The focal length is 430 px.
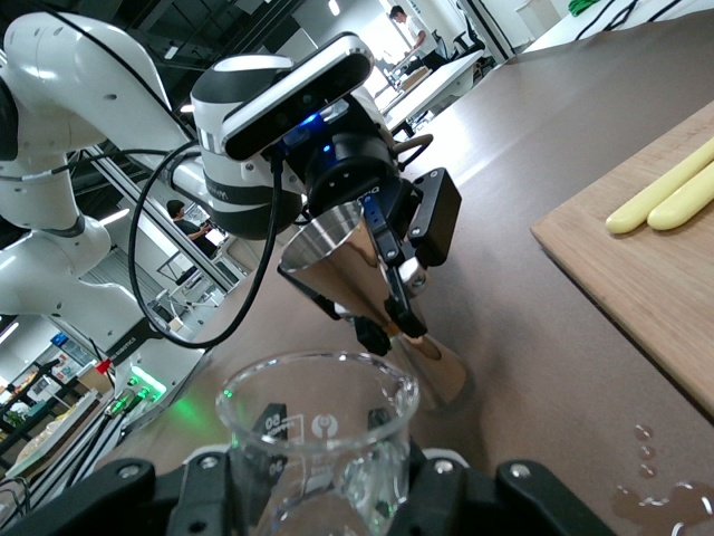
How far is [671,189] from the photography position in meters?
0.244

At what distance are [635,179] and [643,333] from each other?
14.5 centimetres

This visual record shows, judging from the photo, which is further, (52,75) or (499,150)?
(499,150)

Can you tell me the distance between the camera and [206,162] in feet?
1.104

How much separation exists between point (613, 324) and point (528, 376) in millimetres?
54

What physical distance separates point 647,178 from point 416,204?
0.508 feet

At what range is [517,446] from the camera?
21.5 centimetres

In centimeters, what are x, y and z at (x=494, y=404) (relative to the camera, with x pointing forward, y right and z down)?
(24.7, 7.7, 7.7)

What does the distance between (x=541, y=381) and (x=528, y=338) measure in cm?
3.9

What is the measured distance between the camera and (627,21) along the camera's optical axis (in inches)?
27.58

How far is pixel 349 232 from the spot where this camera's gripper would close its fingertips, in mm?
94

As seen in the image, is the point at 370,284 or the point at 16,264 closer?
the point at 370,284

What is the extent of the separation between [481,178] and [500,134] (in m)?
0.155

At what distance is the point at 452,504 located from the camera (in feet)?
0.316

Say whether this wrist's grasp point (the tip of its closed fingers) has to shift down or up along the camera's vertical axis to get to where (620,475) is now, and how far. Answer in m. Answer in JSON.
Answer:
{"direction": "down", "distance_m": 0.022}

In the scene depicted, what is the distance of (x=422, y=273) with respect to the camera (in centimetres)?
22.5

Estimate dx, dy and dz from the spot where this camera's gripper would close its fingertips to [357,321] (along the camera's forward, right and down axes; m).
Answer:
(0.085, 0.009, -0.030)

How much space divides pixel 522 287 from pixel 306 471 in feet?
0.837

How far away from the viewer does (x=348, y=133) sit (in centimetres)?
28.7

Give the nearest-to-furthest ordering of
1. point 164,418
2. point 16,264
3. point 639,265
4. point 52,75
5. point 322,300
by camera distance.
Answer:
1. point 639,265
2. point 322,300
3. point 52,75
4. point 16,264
5. point 164,418

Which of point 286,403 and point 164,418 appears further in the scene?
point 164,418

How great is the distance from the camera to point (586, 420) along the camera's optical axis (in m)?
0.199

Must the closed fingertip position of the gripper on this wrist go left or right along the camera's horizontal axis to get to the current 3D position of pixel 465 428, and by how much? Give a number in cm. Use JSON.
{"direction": "right", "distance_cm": 7.2}

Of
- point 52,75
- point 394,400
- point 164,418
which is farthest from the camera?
point 164,418

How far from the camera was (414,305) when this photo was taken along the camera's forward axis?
222 millimetres

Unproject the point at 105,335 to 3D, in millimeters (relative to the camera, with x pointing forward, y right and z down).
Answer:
(799, -475, 122)

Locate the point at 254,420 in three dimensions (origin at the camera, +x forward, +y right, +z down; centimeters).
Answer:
(13.6, -3.3, 4.7)
